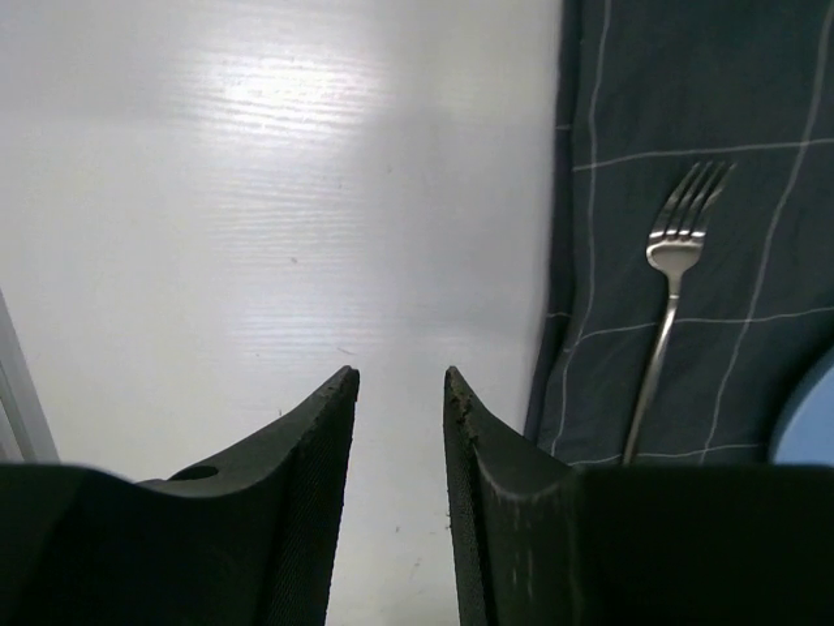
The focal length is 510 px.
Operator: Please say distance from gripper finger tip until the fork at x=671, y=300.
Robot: It's 17.2 centimeters.
